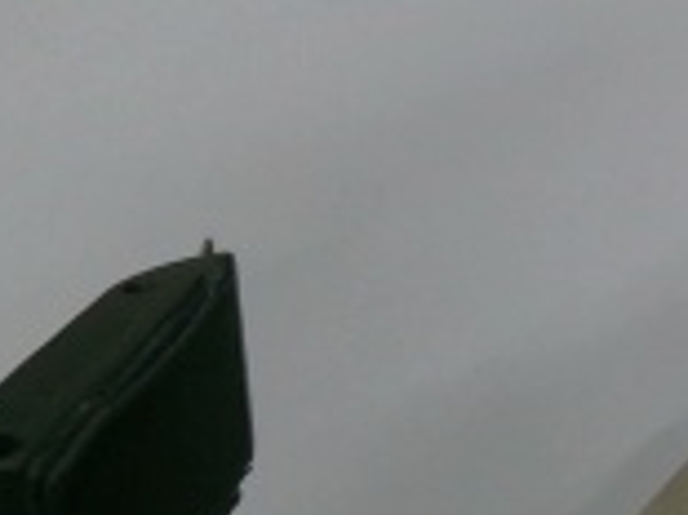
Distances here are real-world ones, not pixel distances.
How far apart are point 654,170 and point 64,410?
15.4 cm

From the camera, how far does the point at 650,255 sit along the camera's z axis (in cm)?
18.7

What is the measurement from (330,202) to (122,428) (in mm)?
132

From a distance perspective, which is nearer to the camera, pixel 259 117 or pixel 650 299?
pixel 650 299

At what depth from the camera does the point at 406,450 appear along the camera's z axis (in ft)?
0.568

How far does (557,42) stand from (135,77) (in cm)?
9.9

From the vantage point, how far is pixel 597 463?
16.5 centimetres

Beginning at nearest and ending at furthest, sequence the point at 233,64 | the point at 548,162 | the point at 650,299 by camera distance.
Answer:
the point at 650,299
the point at 548,162
the point at 233,64

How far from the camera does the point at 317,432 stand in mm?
178

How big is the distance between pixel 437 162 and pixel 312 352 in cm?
5.1

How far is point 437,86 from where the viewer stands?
0.221 metres

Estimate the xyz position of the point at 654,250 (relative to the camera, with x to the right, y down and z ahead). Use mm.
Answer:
(63, -1, 187)

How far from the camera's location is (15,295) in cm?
20.6

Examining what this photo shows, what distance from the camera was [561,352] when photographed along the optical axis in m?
0.179

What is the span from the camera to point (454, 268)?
0.193 metres

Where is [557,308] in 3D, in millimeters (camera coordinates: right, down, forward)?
(42, 10, 184)

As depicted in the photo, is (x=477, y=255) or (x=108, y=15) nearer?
(x=477, y=255)

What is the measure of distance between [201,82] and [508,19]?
73mm

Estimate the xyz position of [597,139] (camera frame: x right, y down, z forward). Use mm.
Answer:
(55, -26, 206)

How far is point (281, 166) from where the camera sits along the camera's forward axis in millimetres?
214

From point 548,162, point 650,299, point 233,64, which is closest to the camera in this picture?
point 650,299

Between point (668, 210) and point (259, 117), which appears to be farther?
point (259, 117)

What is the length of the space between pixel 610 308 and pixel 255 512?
0.075 meters
